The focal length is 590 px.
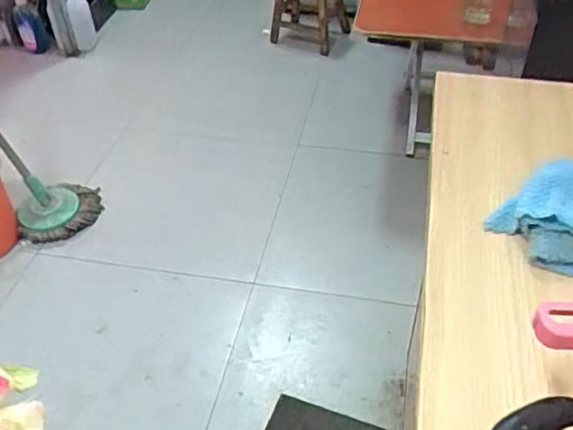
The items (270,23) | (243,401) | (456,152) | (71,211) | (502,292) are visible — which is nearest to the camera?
(502,292)

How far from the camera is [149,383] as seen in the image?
1334 mm

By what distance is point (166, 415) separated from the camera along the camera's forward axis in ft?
4.190

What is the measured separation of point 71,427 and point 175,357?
0.257 meters

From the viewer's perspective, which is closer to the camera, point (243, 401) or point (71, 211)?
point (243, 401)

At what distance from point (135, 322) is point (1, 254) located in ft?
1.346

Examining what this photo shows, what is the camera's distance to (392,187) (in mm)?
1776

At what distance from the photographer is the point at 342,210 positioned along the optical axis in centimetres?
179.4

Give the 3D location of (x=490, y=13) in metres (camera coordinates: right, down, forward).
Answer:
(0.541, -0.535, 1.554)

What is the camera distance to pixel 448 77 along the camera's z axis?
785mm

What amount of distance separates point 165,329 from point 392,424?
571mm

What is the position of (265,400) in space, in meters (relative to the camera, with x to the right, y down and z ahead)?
(-0.045, 0.401, 1.280)

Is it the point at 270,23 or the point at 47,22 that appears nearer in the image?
the point at 47,22

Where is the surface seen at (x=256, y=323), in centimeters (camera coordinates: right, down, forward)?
(-7.1, 26.2, 142.6)

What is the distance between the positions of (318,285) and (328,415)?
377mm

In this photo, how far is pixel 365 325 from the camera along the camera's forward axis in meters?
1.412

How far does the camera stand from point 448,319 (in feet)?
1.659

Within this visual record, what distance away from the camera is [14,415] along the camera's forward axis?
309 millimetres

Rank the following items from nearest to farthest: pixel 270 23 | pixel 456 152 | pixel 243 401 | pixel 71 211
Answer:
pixel 456 152 → pixel 243 401 → pixel 71 211 → pixel 270 23

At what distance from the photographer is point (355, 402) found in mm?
1267

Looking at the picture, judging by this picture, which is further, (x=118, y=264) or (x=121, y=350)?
(x=118, y=264)

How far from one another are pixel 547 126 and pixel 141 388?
102.6 centimetres

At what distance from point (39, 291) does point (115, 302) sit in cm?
21.2
